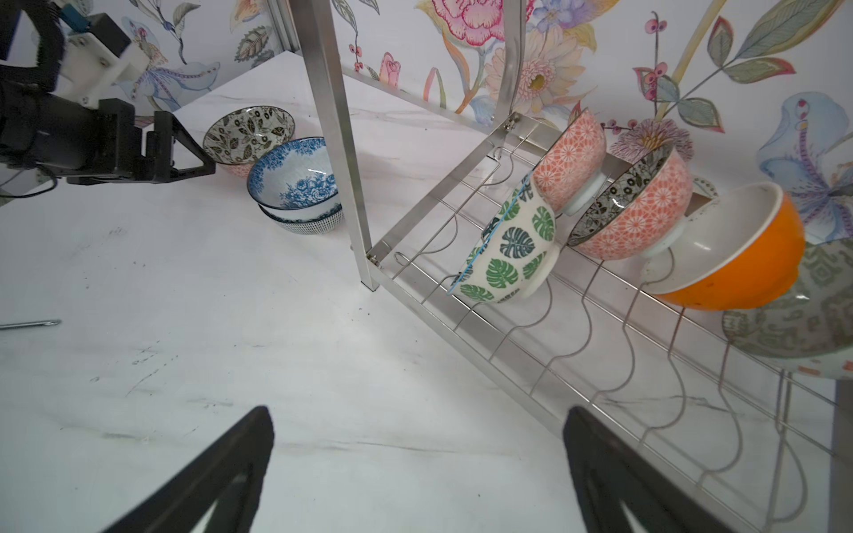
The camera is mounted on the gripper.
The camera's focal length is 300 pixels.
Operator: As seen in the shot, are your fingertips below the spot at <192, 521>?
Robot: No.
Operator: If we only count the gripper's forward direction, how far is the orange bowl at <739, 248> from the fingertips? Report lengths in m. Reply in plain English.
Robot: Along the gripper's pointing direction, the orange bowl at <739, 248> lies ahead of the fingertips by 0.130 metres.
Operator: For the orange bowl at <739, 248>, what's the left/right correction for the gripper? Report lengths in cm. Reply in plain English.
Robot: The TCP must translate sideways to align with the orange bowl at <739, 248>, by 22.7 centimetres to the right.
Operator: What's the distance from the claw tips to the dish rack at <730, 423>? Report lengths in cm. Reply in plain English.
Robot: The gap between the jaw tips and the dish rack at <730, 423> is about 33.4 centimetres.
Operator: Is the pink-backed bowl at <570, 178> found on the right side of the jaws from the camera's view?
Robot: Yes
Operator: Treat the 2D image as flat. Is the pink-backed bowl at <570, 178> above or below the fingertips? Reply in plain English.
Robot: In the 2D image, the pink-backed bowl at <570, 178> is above the fingertips.
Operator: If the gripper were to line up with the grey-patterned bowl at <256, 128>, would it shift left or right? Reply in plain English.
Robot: The side of the gripper that the grey-patterned bowl at <256, 128> is on is the left.
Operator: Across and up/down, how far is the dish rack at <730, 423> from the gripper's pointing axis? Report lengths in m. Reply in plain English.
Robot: The in-plane displacement from the gripper axis to the dish rack at <730, 423> amounts to 0.275 metres to the right and 0.153 metres down.
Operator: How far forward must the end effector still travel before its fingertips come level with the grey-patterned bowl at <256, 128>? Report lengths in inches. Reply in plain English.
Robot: In the gripper's forward direction, the gap from the tips to the grey-patterned bowl at <256, 128> measures 14.9 inches.
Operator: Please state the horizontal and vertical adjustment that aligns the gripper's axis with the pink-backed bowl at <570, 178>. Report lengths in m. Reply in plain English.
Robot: In the tool frame, pointing the fingers straight at the pink-backed bowl at <570, 178> calls for a shift of 0.135 metres to the right and 0.027 metres up.
